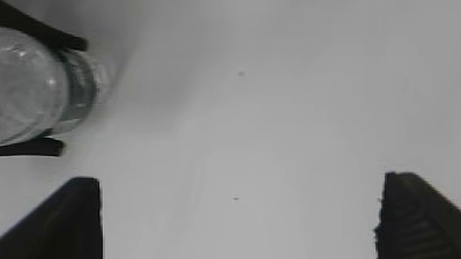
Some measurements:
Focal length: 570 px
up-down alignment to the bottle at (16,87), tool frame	down: 2.9 centimeters
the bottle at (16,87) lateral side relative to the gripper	left
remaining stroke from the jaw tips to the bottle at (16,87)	14.1 centimeters
